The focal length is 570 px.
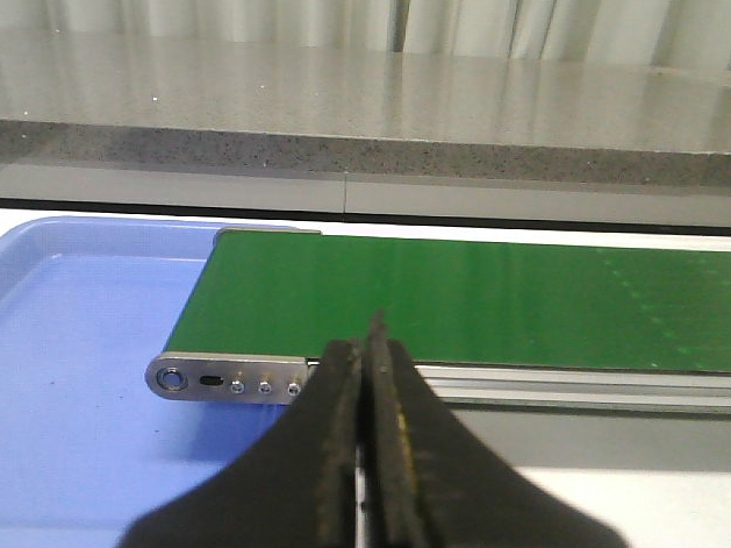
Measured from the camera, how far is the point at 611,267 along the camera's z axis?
0.414 meters

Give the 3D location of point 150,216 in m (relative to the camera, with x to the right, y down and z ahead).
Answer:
(-0.230, -0.061, 0.609)

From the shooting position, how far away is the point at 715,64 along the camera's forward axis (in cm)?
107.4

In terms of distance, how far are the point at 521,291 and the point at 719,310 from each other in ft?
0.412

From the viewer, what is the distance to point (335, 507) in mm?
64

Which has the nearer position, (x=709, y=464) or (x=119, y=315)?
(x=709, y=464)

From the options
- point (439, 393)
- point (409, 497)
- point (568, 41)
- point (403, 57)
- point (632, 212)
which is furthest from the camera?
point (568, 41)

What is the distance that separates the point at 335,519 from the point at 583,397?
0.286 m

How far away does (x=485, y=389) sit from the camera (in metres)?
0.311

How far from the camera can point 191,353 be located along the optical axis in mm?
298

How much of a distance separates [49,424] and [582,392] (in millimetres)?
307

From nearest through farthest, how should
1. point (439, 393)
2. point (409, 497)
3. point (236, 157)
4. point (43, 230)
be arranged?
point (409, 497) < point (439, 393) < point (43, 230) < point (236, 157)

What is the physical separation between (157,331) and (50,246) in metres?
0.162

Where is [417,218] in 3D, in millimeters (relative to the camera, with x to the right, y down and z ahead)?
(59, -63, 635)

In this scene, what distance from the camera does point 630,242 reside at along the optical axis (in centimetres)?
58.9

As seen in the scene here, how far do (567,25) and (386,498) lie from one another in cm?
119.1

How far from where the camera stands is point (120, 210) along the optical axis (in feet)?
2.012

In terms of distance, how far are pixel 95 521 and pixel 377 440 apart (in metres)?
0.265

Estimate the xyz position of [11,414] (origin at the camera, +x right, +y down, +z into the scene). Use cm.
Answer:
(-21.1, 8.4, 34.7)

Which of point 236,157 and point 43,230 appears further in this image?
point 236,157

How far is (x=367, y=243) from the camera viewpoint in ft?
1.398

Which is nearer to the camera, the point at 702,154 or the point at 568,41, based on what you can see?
the point at 702,154

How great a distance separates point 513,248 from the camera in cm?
43.2
